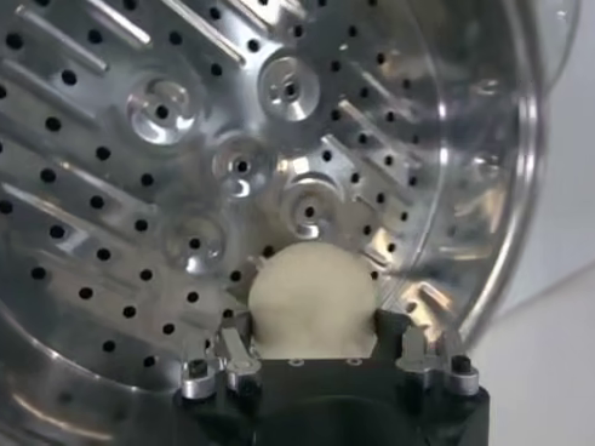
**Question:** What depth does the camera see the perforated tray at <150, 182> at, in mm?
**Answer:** 213 mm

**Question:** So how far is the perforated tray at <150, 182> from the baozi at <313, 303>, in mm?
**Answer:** 111 mm

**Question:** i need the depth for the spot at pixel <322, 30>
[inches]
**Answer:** 9.1 in

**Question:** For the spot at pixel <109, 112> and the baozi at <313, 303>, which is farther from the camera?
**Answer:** the baozi at <313, 303>

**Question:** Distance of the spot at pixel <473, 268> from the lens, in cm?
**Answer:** 24.0 cm

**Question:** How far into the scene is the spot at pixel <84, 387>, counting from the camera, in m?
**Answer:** 0.205 m

